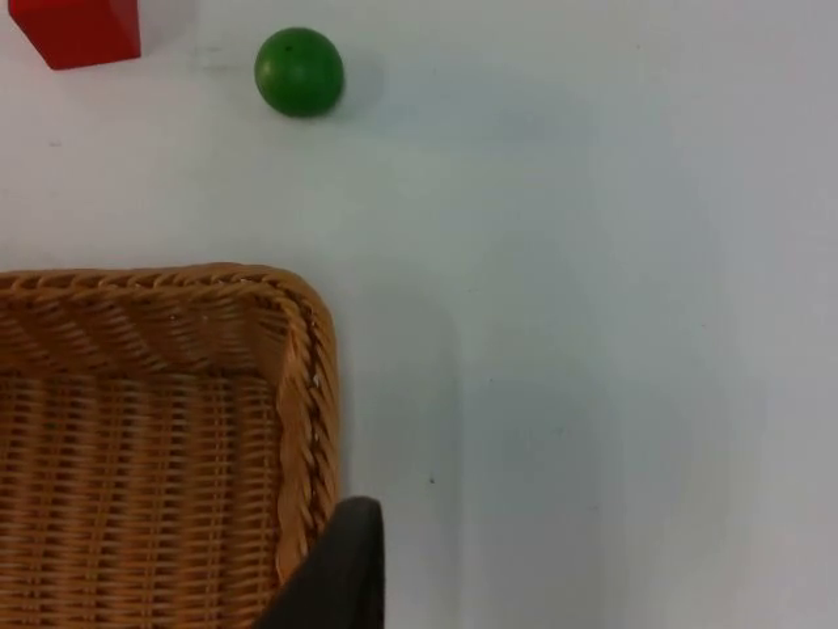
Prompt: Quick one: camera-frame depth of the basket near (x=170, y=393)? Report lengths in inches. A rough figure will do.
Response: 15

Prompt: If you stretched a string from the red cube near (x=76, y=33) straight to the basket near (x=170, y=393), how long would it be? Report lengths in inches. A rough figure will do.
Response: 8

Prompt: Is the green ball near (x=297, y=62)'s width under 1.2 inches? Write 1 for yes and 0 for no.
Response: 0

